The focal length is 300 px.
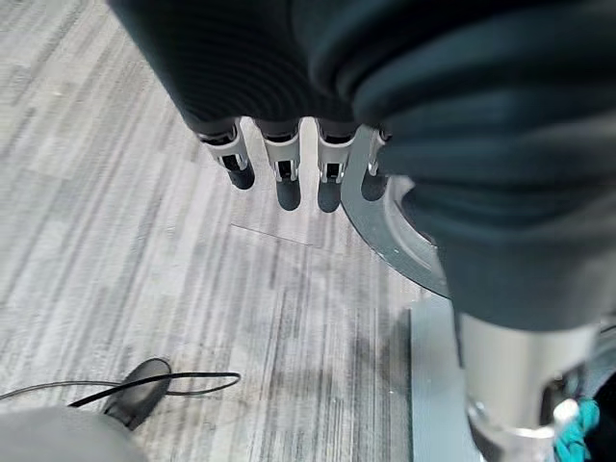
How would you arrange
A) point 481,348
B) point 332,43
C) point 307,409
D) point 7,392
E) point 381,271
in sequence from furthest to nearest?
point 381,271 > point 307,409 > point 7,392 > point 481,348 > point 332,43

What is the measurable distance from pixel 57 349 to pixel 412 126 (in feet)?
1.914

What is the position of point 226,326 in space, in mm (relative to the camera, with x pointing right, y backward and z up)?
(-158, -546, -140)

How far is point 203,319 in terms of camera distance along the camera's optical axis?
1.757 ft

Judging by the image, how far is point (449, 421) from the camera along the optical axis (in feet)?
1.642

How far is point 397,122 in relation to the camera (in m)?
0.062

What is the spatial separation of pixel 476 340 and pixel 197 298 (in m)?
0.531

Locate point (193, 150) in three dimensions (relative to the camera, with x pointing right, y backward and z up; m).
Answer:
(-0.260, -0.657, 0.215)

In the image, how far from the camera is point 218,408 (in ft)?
1.642

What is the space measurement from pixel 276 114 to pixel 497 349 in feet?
0.277

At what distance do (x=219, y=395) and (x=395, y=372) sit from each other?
1.178ft

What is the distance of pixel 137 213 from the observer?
1.838 ft

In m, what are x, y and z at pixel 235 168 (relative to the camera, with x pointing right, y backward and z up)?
(-0.038, -0.145, 0.039)

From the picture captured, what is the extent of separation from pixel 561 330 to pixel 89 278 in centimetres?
59.9

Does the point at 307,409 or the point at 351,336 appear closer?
the point at 307,409

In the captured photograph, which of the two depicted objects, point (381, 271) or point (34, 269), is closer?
point (34, 269)

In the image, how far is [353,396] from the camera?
0.594 metres

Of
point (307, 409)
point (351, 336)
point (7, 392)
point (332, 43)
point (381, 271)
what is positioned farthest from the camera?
point (381, 271)

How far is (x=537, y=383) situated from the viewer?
0.255ft

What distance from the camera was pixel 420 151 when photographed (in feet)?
0.205

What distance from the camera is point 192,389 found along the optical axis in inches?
19.48

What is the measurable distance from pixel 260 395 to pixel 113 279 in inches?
12.50

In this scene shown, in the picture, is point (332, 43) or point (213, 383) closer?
point (332, 43)
